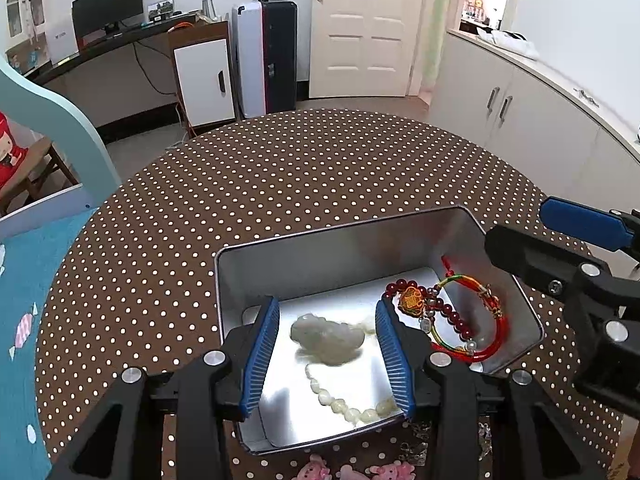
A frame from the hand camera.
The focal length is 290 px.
The pale jade pendant won't move. To reach it, does the silver tin at <327, 255> go up or down in the image?
[A] up [B] down
-> [B] down
Going from the gold charm at <412, 301> to the silver tin at <327, 255>, what are the camera-frame left/right, up/down and forward/back distances?
[A] right: 5.6 cm, down: 3.3 cm and back: 2.2 cm [B] left: 5.6 cm, up: 3.3 cm and back: 2.2 cm [C] left: 5.6 cm, down: 3.3 cm and back: 2.2 cm [D] right: 5.6 cm, up: 3.3 cm and back: 2.2 cm
-> [B] left: 5.6 cm, up: 3.3 cm and back: 2.2 cm
